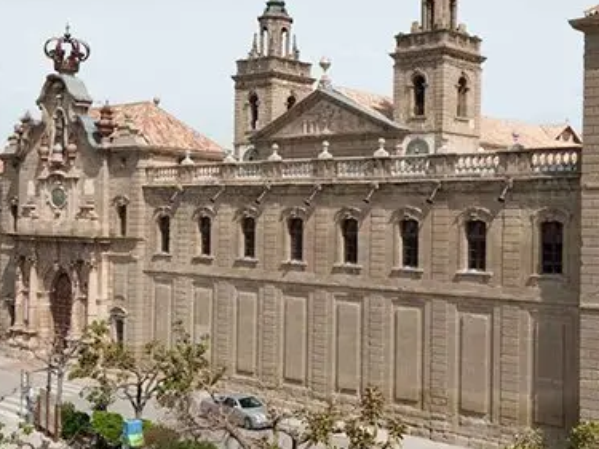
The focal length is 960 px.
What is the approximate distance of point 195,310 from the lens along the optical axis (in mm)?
47065

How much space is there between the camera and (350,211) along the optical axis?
39454 millimetres

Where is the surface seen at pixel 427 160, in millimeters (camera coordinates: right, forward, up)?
(4920, 36539, 2453)

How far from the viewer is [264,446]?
873 inches

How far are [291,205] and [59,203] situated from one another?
1764cm

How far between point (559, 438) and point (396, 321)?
828 cm

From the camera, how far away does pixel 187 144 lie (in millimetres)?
53571

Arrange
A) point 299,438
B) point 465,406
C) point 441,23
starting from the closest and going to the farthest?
point 299,438 < point 465,406 < point 441,23

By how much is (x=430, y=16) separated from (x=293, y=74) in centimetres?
1309

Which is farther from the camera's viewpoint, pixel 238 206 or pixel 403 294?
pixel 238 206

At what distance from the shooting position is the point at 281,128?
5899 centimetres

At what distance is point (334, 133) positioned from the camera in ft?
181

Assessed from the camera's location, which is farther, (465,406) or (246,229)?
(246,229)

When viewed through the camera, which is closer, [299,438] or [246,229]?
[299,438]

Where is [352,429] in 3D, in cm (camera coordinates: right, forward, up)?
(102, 1824, -388)

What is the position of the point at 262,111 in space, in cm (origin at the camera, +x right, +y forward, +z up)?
(-244, 6707, 784)

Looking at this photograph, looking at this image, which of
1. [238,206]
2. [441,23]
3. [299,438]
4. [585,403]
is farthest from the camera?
[441,23]

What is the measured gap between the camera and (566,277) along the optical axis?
31.9m

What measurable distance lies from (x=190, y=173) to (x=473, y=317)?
59.1 feet

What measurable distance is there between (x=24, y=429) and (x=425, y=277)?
16539 millimetres

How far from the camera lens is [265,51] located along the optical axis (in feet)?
222

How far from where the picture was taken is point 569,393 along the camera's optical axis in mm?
31867

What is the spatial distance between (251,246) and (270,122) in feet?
60.5
